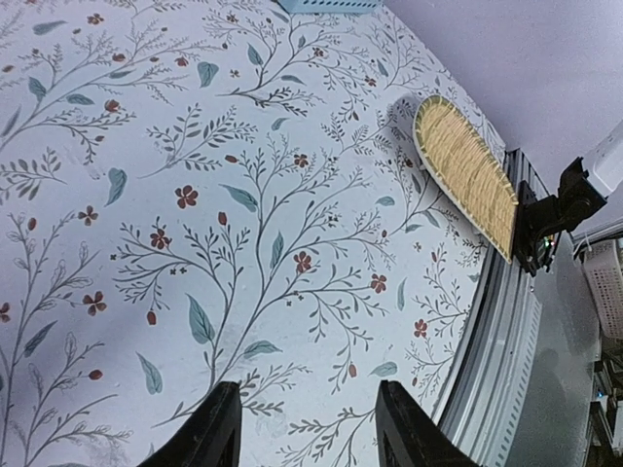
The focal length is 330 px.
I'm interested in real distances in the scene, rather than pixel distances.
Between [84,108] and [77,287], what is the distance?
0.424 ft

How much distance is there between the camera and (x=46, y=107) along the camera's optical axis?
0.580ft

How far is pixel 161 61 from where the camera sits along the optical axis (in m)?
0.238

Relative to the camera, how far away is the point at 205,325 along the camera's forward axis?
0.635 feet

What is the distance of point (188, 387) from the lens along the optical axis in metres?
0.174

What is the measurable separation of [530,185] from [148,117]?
0.671 meters

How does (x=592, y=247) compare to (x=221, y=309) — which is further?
(x=592, y=247)

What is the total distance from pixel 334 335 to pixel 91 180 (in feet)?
0.663

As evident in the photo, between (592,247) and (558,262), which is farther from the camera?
(592,247)

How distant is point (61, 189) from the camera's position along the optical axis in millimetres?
171

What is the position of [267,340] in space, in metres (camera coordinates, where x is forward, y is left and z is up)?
(0.210, 0.027, -0.074)

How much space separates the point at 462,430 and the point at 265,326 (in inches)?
9.42

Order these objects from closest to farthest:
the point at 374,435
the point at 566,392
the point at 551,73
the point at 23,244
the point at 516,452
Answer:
1. the point at 23,244
2. the point at 374,435
3. the point at 516,452
4. the point at 566,392
5. the point at 551,73

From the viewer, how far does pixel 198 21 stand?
27.3 cm

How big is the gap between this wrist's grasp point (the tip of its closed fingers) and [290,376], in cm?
12.6

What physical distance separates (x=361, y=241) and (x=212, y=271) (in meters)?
0.130

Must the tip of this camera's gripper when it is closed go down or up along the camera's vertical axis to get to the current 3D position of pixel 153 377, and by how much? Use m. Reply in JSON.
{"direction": "down", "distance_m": 0.035}

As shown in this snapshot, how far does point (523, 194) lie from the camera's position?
50.8 centimetres

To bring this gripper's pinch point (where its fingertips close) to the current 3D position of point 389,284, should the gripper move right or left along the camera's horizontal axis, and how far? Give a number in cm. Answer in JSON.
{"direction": "right", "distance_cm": 7.0}

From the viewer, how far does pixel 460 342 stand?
30.6 cm

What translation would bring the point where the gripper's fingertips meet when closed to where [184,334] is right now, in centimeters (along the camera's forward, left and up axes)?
(9.1, 7.6, -1.2)

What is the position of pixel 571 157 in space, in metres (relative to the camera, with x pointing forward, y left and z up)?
(0.554, -0.573, 0.156)

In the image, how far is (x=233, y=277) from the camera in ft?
0.700

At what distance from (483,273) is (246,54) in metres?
0.362

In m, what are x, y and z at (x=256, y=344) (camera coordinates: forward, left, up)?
(0.205, 0.034, -0.076)

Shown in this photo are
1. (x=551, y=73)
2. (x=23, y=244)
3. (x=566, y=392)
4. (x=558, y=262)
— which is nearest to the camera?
(x=23, y=244)

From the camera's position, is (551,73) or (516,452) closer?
(516,452)
